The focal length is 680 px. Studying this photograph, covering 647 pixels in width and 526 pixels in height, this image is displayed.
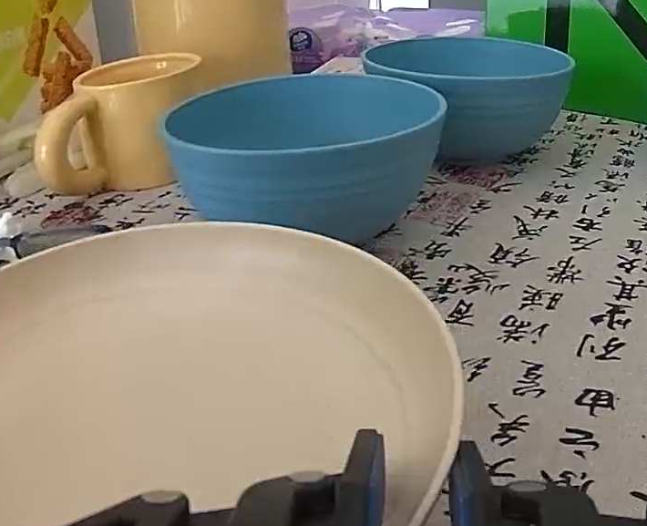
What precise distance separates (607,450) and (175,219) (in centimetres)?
28.7

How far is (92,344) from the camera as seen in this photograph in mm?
227

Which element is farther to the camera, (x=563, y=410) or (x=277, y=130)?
(x=277, y=130)

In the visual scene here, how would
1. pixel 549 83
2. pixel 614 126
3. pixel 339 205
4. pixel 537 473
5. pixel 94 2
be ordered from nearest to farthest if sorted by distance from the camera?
pixel 537 473
pixel 339 205
pixel 549 83
pixel 614 126
pixel 94 2

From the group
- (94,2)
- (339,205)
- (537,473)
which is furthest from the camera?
(94,2)

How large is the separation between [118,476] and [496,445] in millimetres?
126

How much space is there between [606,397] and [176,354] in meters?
0.160

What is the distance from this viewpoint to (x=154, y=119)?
440mm

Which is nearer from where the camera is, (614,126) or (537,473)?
(537,473)

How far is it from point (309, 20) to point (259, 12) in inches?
5.78

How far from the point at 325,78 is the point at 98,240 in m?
0.222

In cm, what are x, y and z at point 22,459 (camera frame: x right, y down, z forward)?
(-9.6, 5.9, 19.1)

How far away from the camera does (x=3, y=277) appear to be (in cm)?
22.6

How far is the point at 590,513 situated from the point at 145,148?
0.412 metres

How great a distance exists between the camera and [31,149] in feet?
1.672

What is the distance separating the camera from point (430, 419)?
0.512ft

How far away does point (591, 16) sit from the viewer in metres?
0.529

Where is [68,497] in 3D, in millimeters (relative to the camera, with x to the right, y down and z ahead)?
(-76, 67, 181)

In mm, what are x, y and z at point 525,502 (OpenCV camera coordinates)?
(29, 35, 91)

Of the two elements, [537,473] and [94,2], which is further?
[94,2]

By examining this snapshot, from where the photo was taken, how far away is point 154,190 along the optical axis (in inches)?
18.04

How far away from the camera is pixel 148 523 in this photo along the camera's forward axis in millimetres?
82

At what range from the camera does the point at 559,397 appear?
243 mm
